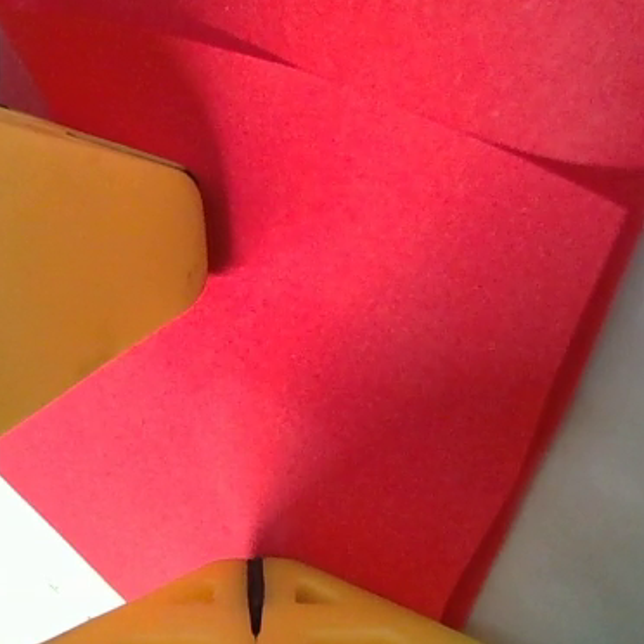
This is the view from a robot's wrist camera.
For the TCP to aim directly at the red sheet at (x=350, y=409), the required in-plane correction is 1.0 centimetres right and 3.2 centimetres up.
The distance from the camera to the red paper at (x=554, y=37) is 5.4 centimetres.
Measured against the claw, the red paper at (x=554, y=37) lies right.
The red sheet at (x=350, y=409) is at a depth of 7.7 centimetres.
